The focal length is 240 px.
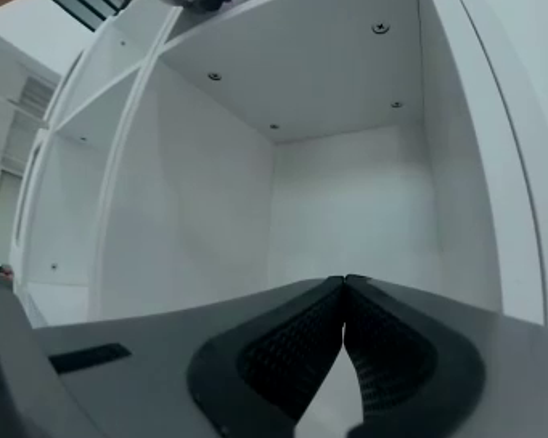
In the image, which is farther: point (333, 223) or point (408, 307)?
point (333, 223)

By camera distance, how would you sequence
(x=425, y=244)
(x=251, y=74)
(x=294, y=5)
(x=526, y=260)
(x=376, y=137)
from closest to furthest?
1. (x=526, y=260)
2. (x=294, y=5)
3. (x=251, y=74)
4. (x=425, y=244)
5. (x=376, y=137)

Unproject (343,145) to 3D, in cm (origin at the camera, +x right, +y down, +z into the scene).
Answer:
(10.2, -11.0, 34.5)

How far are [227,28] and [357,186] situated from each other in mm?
256

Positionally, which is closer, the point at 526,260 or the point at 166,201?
the point at 526,260

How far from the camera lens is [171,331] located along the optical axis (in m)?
0.068

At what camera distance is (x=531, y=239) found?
54mm

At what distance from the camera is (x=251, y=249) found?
1.198 feet

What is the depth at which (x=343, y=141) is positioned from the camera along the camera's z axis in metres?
0.345

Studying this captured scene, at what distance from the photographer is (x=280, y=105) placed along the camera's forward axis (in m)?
0.290

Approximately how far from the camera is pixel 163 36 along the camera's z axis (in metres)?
0.230

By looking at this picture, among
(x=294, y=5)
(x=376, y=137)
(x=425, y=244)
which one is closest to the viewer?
(x=294, y=5)

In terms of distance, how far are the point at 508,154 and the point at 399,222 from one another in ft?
0.819

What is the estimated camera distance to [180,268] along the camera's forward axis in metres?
0.266

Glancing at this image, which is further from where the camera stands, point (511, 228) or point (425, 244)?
point (425, 244)

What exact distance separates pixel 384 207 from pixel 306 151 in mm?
155

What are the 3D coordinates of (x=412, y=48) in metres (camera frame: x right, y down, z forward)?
(0.119, -0.151, 0.158)

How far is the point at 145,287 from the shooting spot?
23.1 cm

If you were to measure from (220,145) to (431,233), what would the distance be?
11.51 inches

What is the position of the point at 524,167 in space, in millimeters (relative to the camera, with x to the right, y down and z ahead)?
(87, -13, 56)

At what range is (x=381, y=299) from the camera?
3.26 inches

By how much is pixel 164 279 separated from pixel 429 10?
31.1 cm

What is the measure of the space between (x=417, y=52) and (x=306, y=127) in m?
0.200
